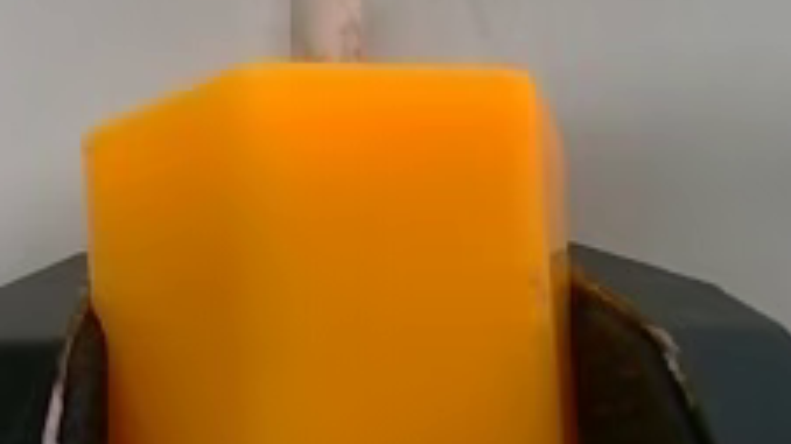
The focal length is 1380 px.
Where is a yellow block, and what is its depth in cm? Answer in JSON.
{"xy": [320, 235], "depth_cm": 7.7}
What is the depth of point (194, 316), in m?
0.079
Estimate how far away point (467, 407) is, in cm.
7.7
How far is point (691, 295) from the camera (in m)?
0.082
